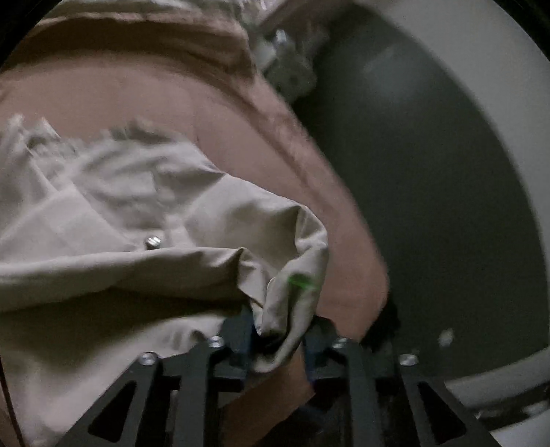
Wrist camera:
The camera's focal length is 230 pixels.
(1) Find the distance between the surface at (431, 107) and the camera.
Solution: 0.922 m
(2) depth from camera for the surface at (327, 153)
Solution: 1.412 m
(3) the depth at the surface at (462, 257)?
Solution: 0.877 m
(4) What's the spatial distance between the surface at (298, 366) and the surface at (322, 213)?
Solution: 0.304 m
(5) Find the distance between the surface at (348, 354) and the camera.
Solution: 0.069 m
